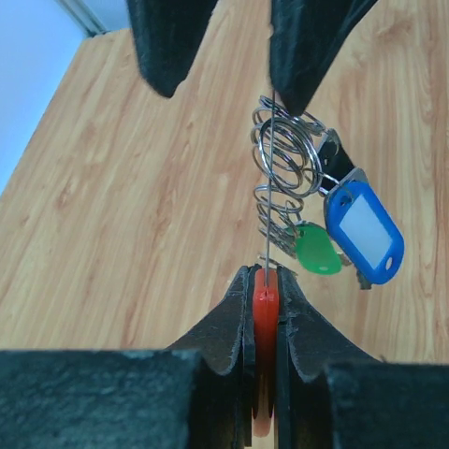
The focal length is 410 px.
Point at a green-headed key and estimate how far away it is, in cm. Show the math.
Location: (318, 257)
Endpoints: (297, 258), (330, 241)
Apparent size = sqrt((330 - 297)**2 + (258 - 241)**2) = 37 px
Physical size ~ 1.4 cm
Depth = focal length * physical size / apparent size = 410 * 1.4 / 37 = 15.5 cm
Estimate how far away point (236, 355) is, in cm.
7.3
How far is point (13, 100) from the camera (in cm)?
67.6
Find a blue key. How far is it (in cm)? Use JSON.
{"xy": [362, 229], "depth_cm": 14.1}
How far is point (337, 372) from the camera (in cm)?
3.3
